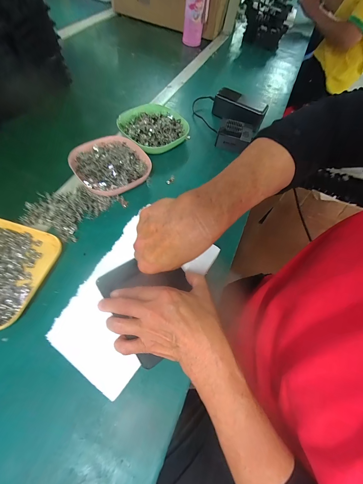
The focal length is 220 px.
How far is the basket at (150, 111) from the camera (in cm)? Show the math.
Opposite edges: (117, 128), (189, 128)
Real size ≈ 16.8 cm
Size in the image = 189 − 117 = 72 px
Depth = focal length × real size / size in the image = 220 × 16.8 / 72 = 51.3 cm
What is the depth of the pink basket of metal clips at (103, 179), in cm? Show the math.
Opposite edges: (68, 164), (152, 165)
Real size ≈ 16.5 cm
Size in the image = √((152 − 68)² + (165 − 164)²) = 84 px
Depth = focal length × real size / size in the image = 220 × 16.5 / 84 = 43.2 cm
